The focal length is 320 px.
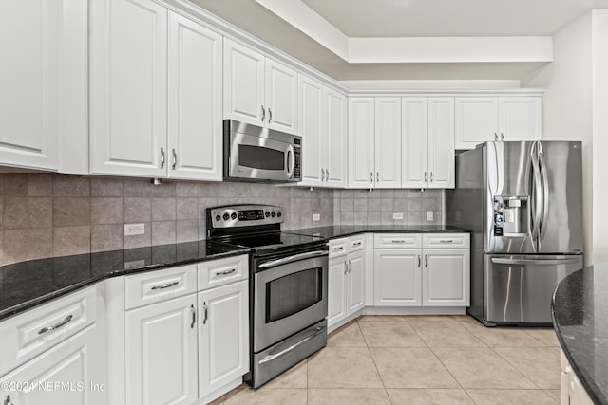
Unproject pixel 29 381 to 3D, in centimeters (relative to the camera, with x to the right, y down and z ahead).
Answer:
(-90, 59, 106)

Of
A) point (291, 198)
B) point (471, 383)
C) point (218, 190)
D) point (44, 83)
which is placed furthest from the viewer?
point (291, 198)

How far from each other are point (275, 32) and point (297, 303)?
2.31 metres

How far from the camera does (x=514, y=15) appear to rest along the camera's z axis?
3.06 m

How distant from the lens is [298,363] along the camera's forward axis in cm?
248

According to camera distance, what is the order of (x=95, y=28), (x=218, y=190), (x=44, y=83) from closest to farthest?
(x=44, y=83) → (x=95, y=28) → (x=218, y=190)

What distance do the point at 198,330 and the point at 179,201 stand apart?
996mm

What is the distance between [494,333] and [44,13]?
155 inches

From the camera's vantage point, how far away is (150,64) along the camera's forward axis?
1939 mm

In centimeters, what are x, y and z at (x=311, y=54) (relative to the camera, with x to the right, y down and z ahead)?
(7, -151, 328)

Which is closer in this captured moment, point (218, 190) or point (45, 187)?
point (45, 187)

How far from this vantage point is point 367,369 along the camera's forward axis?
2.39 m

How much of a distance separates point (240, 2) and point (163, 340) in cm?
232

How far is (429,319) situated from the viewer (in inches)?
135

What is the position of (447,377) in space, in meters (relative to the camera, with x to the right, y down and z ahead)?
(1.02, 1.24, 2.29)

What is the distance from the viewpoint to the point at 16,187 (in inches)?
65.9

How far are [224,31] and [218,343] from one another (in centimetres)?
214

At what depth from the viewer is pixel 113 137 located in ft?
5.85

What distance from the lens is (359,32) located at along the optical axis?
3348 mm

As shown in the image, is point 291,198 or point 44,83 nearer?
point 44,83

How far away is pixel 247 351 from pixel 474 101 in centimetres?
355

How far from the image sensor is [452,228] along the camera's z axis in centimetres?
377

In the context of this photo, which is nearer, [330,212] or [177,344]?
[177,344]
